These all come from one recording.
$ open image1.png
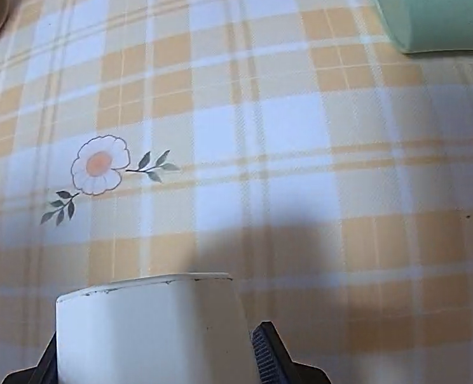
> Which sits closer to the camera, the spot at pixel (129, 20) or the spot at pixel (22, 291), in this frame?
The spot at pixel (22, 291).
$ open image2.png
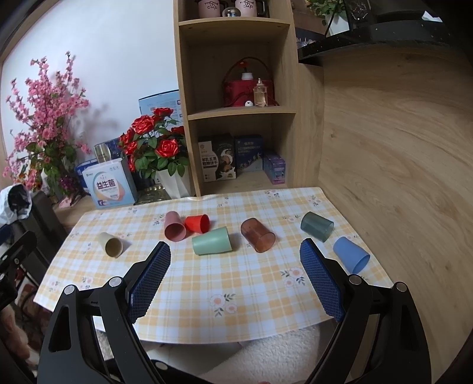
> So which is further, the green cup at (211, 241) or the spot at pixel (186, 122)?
The spot at pixel (186, 122).
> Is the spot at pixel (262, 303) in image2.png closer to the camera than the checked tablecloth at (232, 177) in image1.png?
No.
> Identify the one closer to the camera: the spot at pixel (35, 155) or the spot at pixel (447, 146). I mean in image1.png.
The spot at pixel (447, 146).
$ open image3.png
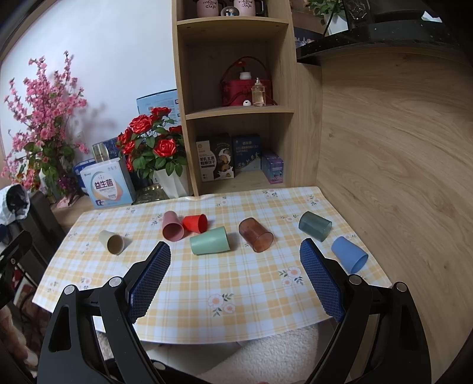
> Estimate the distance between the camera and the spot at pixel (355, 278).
Approx. 6.8 cm.
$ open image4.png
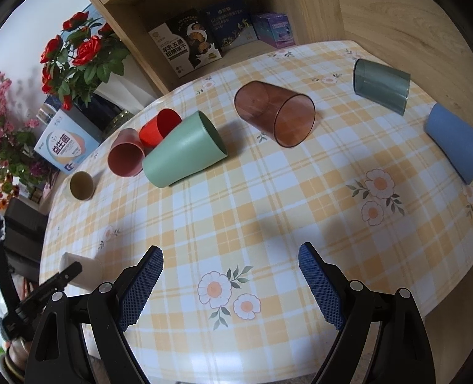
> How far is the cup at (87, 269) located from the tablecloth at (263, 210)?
Approx. 28.0 cm.
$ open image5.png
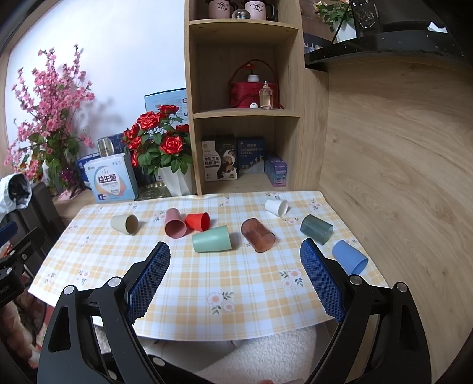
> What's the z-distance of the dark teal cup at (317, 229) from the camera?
Approx. 50.7 cm.
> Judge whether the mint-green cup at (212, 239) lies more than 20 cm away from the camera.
Yes.
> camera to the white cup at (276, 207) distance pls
Approx. 63.4 cm.
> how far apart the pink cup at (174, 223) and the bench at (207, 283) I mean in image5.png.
Approx. 25.0 cm.
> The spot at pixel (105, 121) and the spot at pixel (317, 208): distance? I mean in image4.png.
Approx. 83.3 cm.
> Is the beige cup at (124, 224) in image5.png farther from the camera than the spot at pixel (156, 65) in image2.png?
No.
